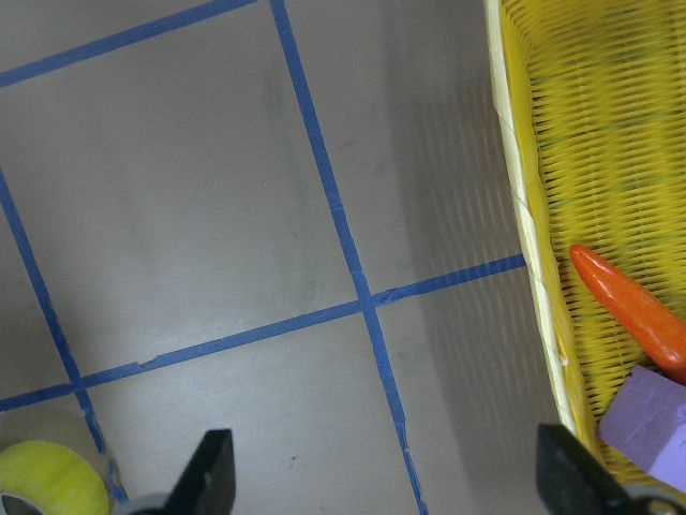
[INFO] camera depth of the tape located at (47, 477): 0.378 meters.
[INFO] the spot at (181, 401) camera distance: 0.401 meters.
